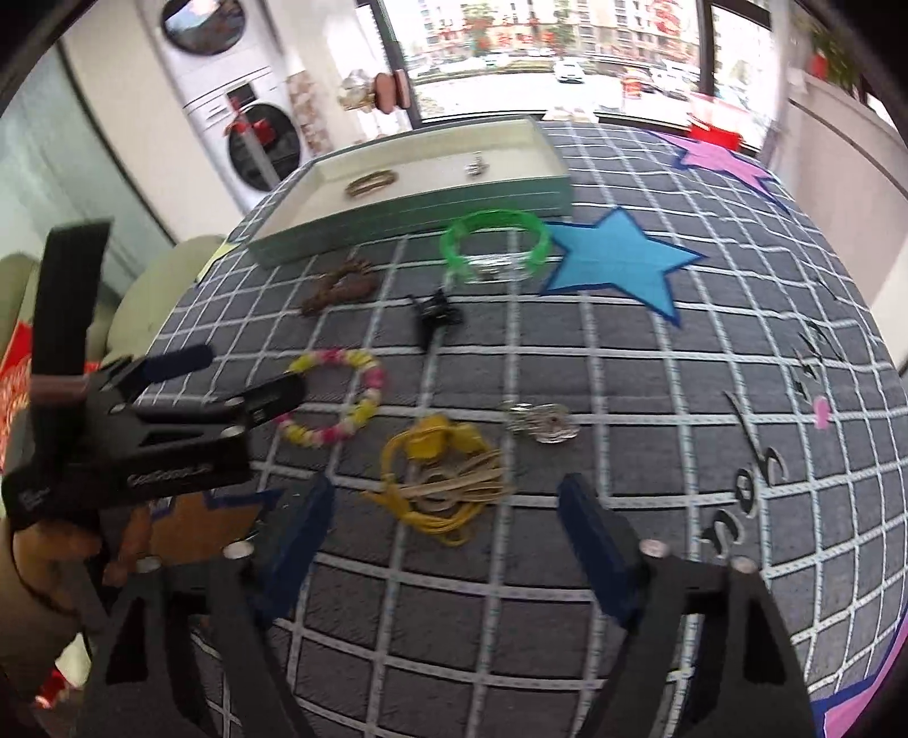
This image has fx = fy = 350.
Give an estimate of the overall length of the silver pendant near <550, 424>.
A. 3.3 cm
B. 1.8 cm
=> A.
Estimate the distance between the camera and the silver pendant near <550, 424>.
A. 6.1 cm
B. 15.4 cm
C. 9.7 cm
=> B.
